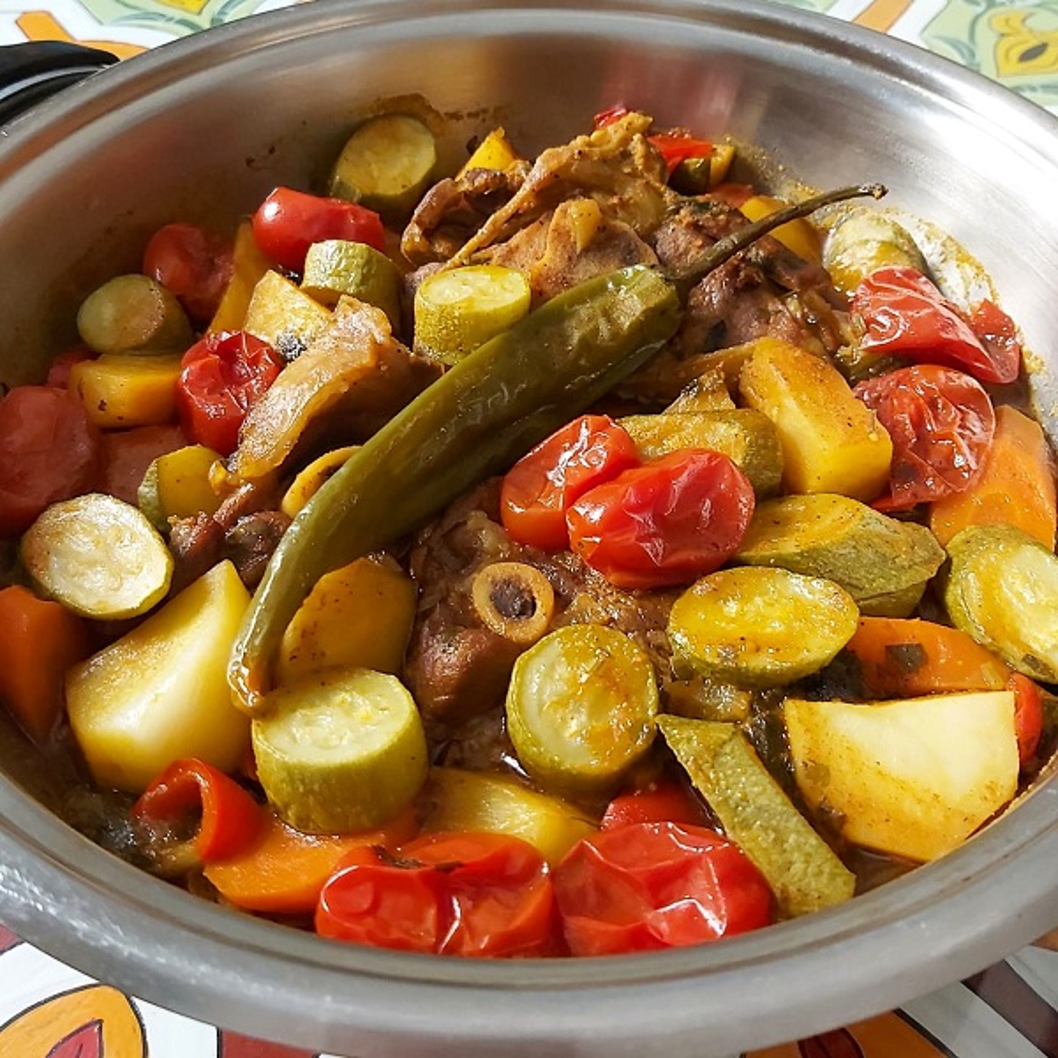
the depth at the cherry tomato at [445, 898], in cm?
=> Roughly 31.4 cm.
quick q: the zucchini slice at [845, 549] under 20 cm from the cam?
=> no
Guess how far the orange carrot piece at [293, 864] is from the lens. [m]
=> Roughly 0.333 m.
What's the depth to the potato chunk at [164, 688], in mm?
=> Roughly 348 mm.
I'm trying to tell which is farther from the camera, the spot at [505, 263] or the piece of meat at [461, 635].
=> My answer is the spot at [505, 263].
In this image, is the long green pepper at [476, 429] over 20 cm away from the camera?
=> yes
